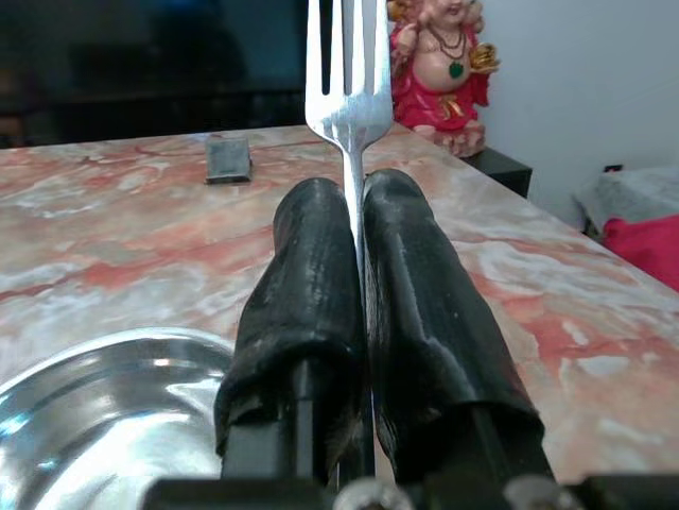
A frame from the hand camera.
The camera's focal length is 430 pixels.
Depth order question: does the surface at (50, 385) come after the fork at (350, 111) going away from the camera?
[A] Yes
[B] No
[A]

distance from camera to the surface at (179, 461)?
[A] 9.7 cm
[B] 20.8 cm
[C] 44.6 cm
[B]

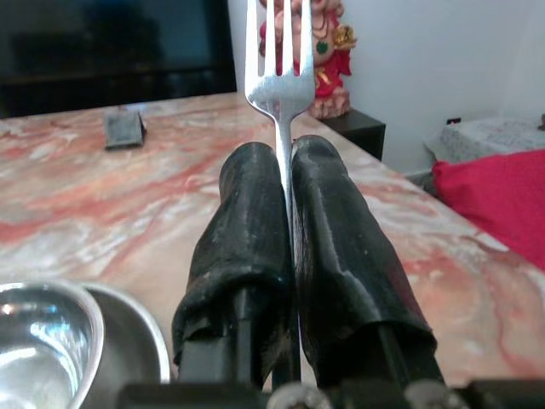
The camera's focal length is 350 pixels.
Depth order question: does the surface at (104, 25) come after the silver metal fork at (277, 81) going away from the camera?
[A] No
[B] Yes
[B]

distance from camera to the surface at (138, 349)?
[A] 5.0 cm
[B] 39.5 cm
[C] 9.9 cm
[D] 19.8 cm
[D]

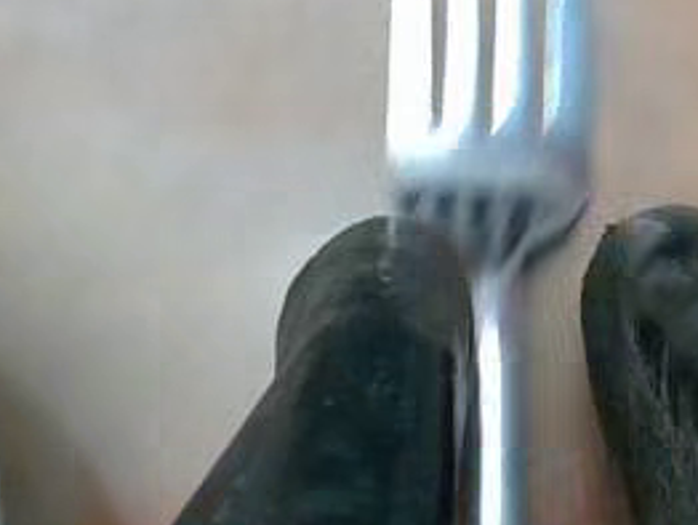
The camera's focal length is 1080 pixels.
distance from camera to the fork at (494, 171)?
[A] 23.7 cm
[B] 3.2 cm
[C] 12.2 cm
[D] 6.3 cm
[C]

